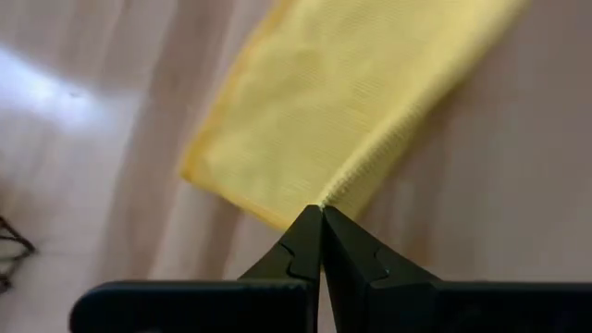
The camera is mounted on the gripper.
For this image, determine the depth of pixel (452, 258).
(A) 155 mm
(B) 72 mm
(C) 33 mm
A

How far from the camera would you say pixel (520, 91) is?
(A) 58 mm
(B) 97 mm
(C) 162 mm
C

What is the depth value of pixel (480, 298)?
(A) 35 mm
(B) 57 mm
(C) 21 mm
A

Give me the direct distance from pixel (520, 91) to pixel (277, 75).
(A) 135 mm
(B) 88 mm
A

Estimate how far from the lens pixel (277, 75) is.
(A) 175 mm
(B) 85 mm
A

